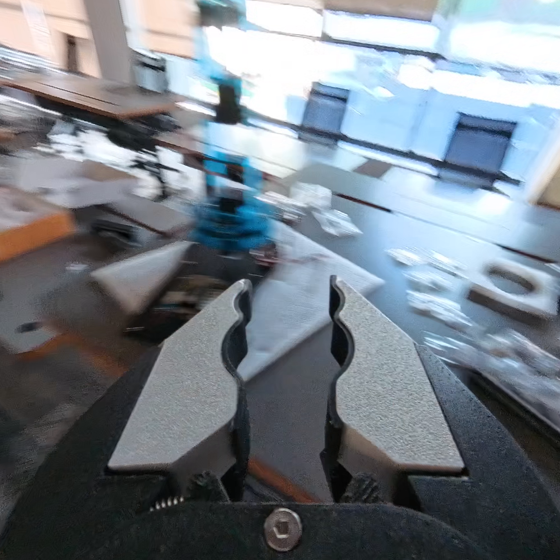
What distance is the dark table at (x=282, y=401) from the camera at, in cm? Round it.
Approximately 32 cm.
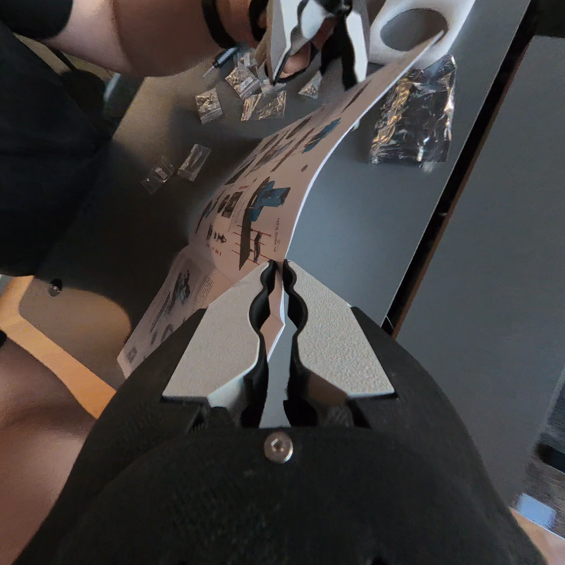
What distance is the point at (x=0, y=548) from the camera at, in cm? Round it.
Approximately 17 cm.
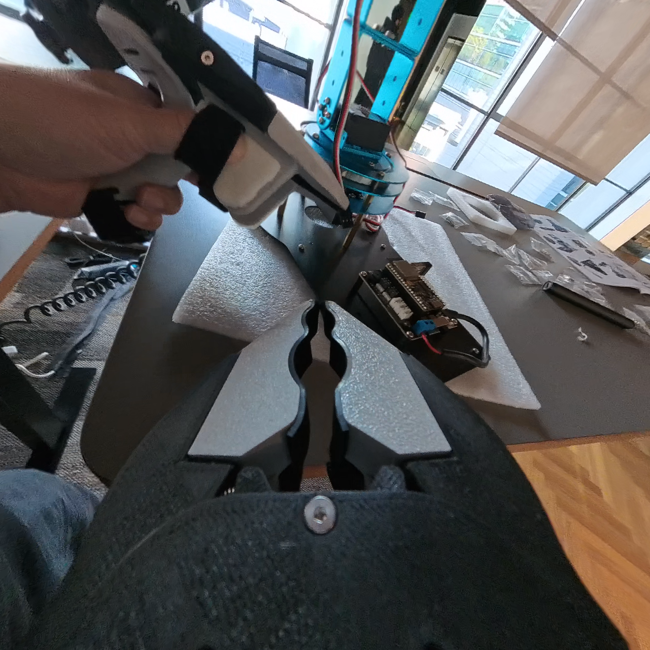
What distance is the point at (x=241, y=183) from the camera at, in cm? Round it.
Approximately 16 cm.
